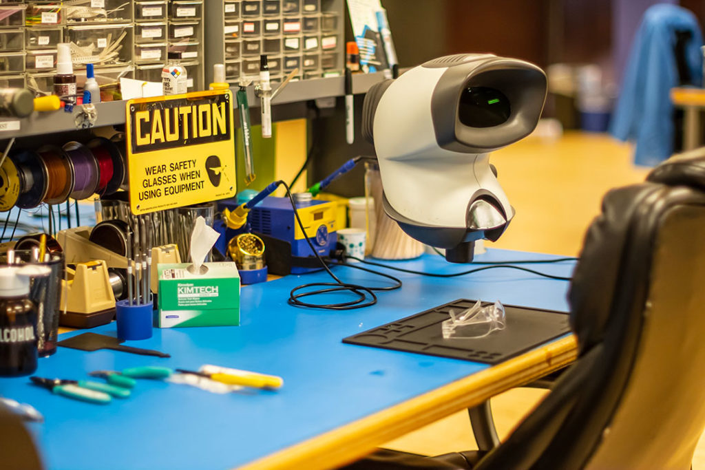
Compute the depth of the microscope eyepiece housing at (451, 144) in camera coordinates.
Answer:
7.1 ft
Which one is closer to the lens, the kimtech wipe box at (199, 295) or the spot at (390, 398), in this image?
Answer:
the spot at (390, 398)
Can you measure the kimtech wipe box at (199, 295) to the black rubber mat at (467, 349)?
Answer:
1.4 ft
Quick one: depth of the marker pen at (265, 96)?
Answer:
8.0 ft
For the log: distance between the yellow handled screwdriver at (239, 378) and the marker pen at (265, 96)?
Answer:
2.4 ft
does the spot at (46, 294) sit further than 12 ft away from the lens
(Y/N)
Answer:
N
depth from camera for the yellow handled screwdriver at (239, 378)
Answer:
6.1 ft
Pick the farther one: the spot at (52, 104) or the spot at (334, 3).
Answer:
the spot at (334, 3)
